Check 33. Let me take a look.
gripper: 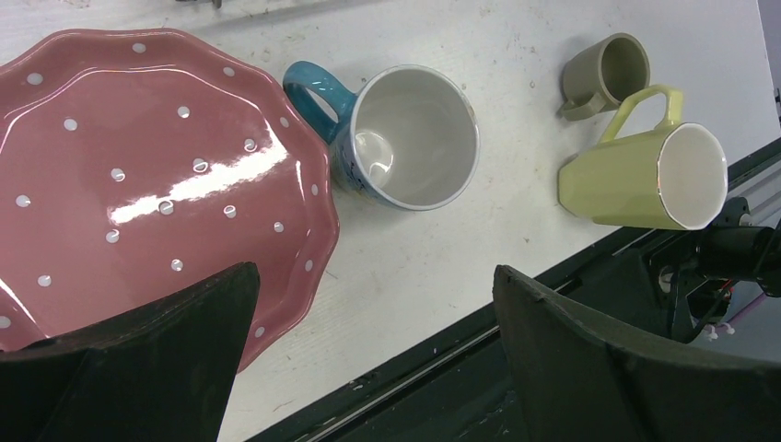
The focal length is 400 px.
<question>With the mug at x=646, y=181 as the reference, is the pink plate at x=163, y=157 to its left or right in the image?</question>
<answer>left</answer>
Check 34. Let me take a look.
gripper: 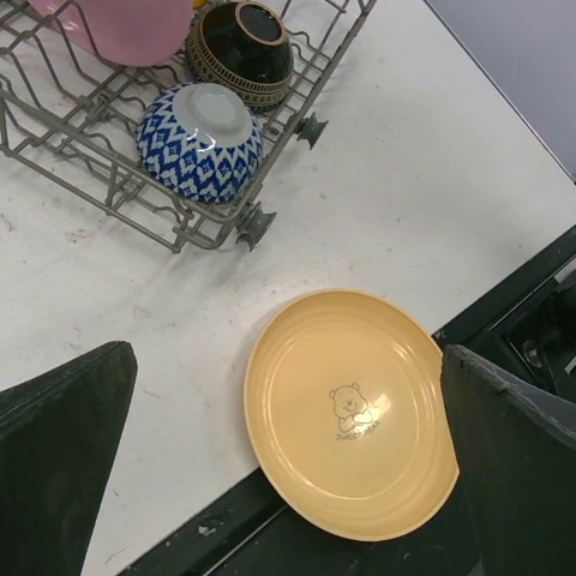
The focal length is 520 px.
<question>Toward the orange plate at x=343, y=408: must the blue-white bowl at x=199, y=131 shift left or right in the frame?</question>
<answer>right</answer>
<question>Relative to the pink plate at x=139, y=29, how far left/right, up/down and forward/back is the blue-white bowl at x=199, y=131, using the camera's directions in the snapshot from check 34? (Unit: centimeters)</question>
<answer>5.5 to the right, 9.3 down, 1.6 back</answer>
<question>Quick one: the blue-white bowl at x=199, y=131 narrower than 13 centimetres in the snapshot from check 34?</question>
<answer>yes</answer>
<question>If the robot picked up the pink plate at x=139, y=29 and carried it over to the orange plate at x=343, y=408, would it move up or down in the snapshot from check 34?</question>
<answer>down</answer>
